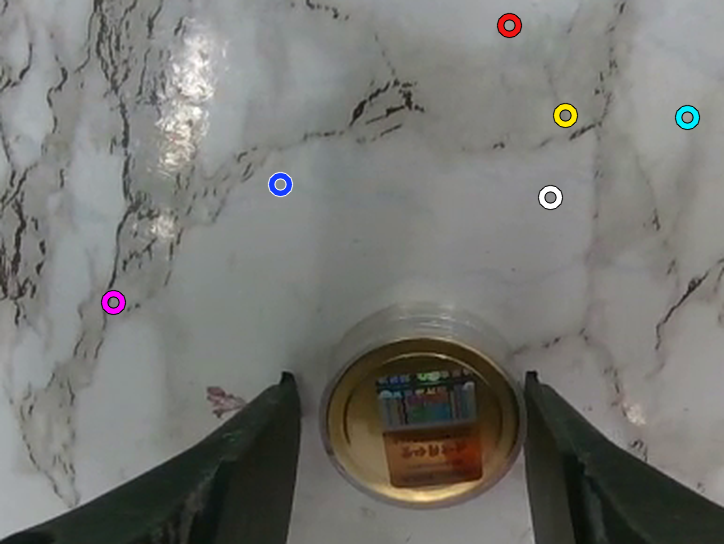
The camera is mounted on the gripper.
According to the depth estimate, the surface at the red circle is 12.5 centimeters from the camera.
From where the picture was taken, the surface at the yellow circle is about 12.9 centimeters away.
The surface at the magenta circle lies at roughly 15.0 centimeters from the camera.
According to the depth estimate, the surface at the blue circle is 13.9 centimeters from the camera.
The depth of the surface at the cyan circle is 12.7 centimeters.
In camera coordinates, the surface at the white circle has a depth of 13.5 centimeters.
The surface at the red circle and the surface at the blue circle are 5.0 centimeters apart.
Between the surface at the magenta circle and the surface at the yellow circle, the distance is 9.4 centimeters.
